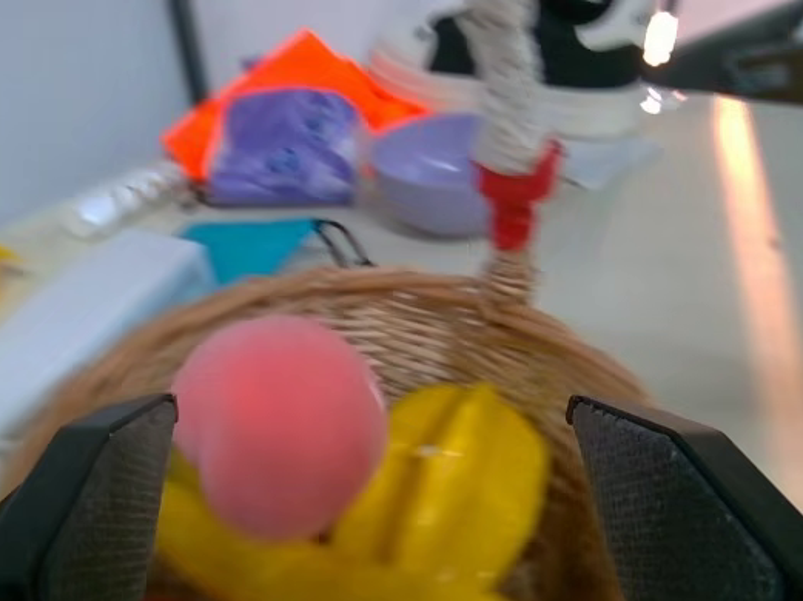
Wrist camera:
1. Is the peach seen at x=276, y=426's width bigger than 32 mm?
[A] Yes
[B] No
A
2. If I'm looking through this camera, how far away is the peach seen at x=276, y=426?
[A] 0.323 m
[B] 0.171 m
B
